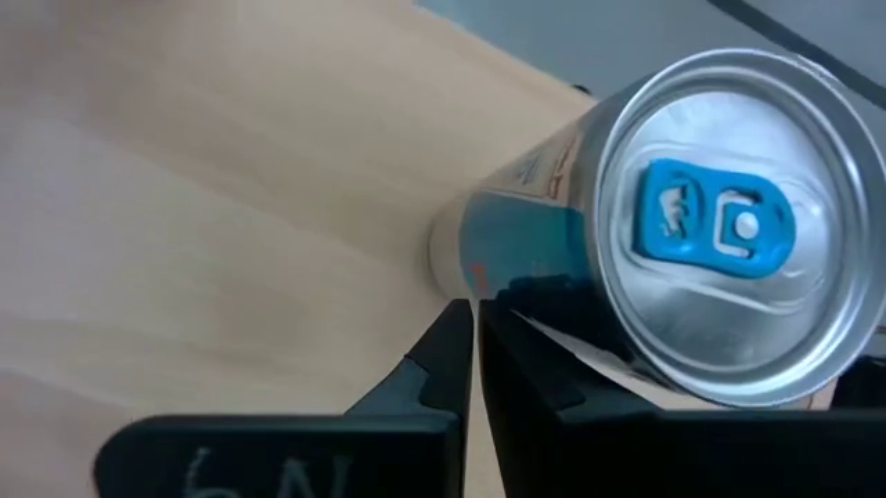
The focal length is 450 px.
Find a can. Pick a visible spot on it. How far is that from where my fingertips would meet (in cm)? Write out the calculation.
Where the fingertips would meet: at (484, 321), depth ≈ 10.9 cm
Can: at (694, 205), depth ≈ 8.5 cm
Ahead = object depth - fingertip depth = 8.5 - 10.9 = -2.4 cm
Right of the fingertips ≈ 3.8 cm
Down from the fingertips ≈ -2.6 cm
Total distance = √(ahead² + right² + down²) = √((-2.4)² + 3.8² + (-2.6)²) = 5.2 cm
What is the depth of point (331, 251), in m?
0.18
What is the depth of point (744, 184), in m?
0.09
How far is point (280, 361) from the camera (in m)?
0.18
